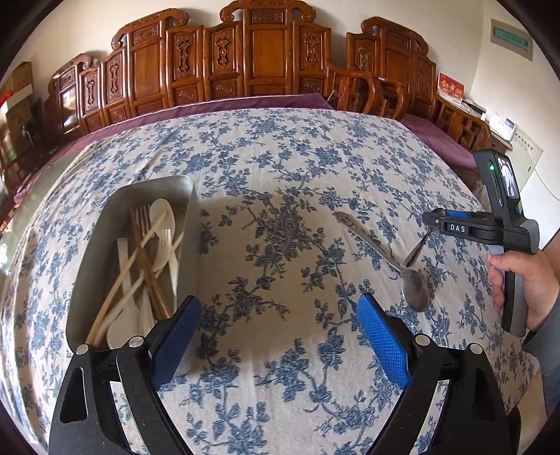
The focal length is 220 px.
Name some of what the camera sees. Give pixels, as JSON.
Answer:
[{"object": "metal tray", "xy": [87, 266]}]

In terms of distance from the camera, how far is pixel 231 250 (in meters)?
0.230

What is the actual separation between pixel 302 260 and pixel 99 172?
0.472 m

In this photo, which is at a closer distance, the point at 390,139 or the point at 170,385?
the point at 170,385

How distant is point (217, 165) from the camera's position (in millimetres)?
332

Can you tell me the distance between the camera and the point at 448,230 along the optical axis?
192 mm

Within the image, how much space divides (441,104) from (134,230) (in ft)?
5.602

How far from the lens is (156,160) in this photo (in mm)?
349

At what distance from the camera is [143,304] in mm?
173

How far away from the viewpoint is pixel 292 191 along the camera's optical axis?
29.3 cm

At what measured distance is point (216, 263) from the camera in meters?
0.219

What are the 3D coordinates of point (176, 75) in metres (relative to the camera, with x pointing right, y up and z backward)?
(-0.571, 0.902, -0.830)

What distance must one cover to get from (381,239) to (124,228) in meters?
0.333

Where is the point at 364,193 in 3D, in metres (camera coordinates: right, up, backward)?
(0.127, 0.067, -0.301)

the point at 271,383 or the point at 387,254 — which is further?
the point at 387,254

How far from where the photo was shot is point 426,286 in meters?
0.200

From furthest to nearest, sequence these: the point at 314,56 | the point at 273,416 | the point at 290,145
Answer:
the point at 314,56
the point at 290,145
the point at 273,416

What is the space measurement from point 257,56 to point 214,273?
3.897ft
